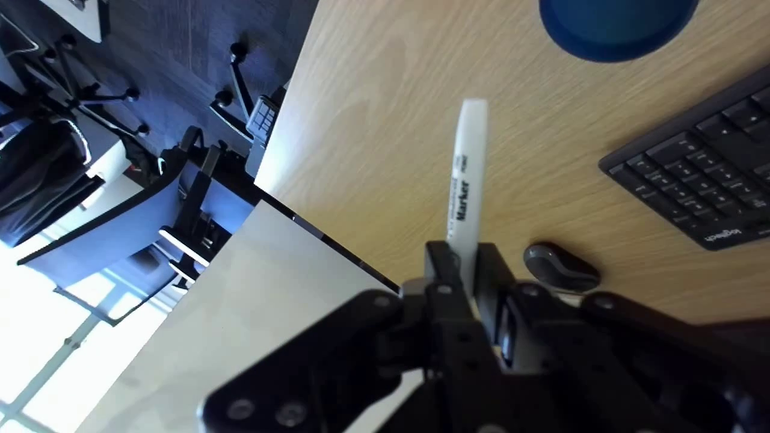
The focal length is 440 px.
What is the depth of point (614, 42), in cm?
25.9
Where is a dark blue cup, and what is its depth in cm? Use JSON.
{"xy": [616, 27], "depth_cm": 25.6}
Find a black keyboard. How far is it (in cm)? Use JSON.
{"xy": [704, 162], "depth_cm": 35.4}
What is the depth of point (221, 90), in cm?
213.5
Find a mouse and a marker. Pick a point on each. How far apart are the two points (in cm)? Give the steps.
Mouse: pixel (559, 266), depth ≈ 55.3 cm
Marker: pixel (469, 186), depth ≈ 15.7 cm
Gap across the image ≈ 20.1 cm
Depth gap = 55.3 - 15.7 = 39.6 cm
Distance = √(gap across the image² + depth gap²) = √(20.1² + 39.6²) = 44.4 cm
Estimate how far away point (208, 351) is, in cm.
88.3
